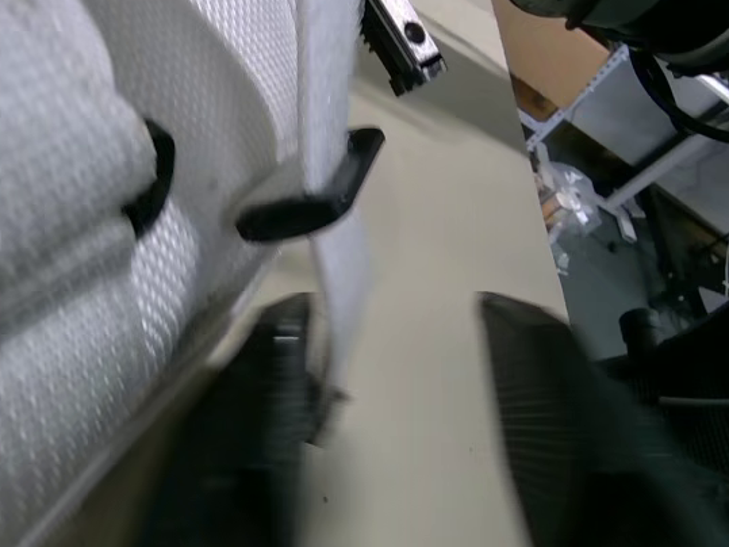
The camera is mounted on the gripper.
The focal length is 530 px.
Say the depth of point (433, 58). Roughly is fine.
13 centimetres
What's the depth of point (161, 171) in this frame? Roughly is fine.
6 centimetres
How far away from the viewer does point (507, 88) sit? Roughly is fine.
29 centimetres
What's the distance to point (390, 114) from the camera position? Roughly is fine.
20 centimetres
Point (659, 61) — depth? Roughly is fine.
26 centimetres
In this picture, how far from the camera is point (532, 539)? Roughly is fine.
8 centimetres
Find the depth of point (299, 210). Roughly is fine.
6 centimetres
